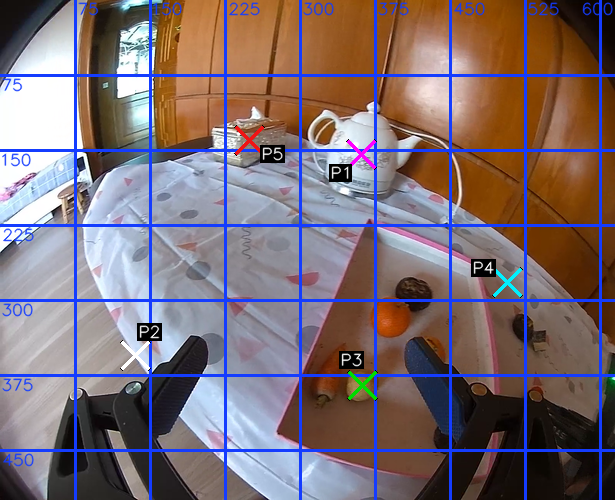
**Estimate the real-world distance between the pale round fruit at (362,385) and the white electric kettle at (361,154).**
39.4 cm

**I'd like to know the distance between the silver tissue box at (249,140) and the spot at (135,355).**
49.6 cm

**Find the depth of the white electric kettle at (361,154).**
40.4 cm

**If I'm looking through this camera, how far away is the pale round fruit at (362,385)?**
16.3 cm

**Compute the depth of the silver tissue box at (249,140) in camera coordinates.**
49.1 cm

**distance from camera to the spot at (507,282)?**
32.7 cm

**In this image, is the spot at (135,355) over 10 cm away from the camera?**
yep

